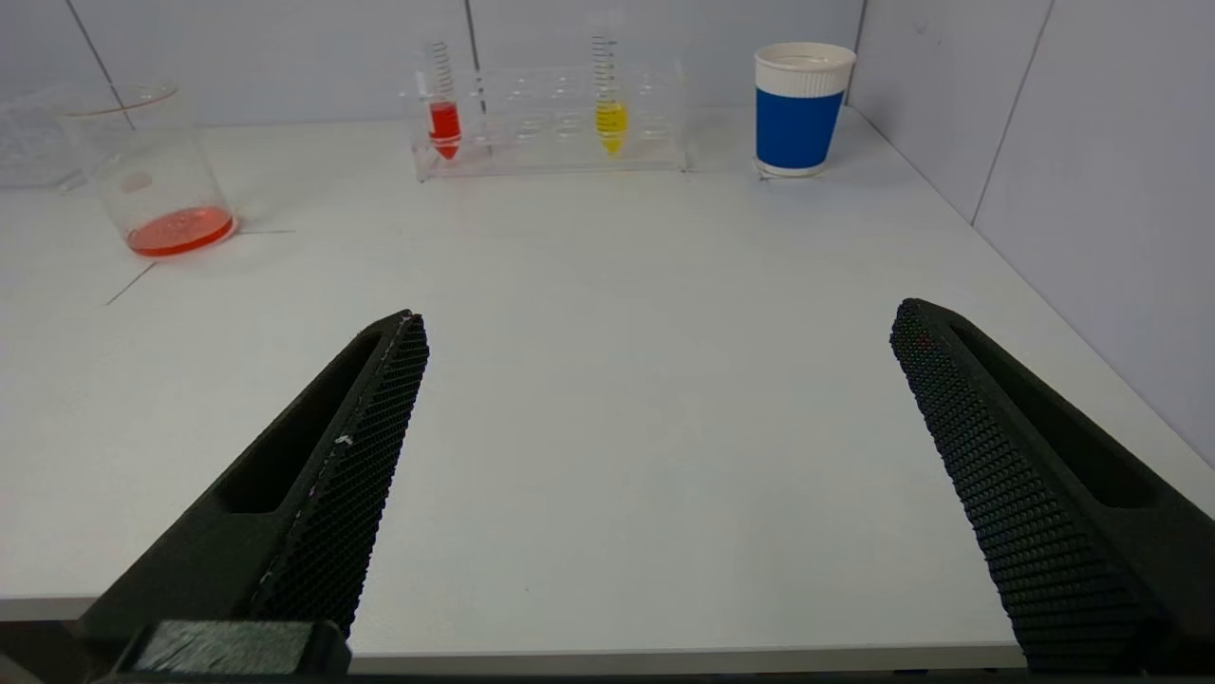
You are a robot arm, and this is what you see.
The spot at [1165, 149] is 4 in above the work surface.
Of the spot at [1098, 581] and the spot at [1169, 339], the spot at [1098, 581] is higher.
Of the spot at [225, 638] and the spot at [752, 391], the spot at [752, 391] is lower.
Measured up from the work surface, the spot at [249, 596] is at 6 in.
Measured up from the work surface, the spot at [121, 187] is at 2 in.
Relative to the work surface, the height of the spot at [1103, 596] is 6 in.
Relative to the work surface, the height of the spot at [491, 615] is 0 in.
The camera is 9 in above the work surface.
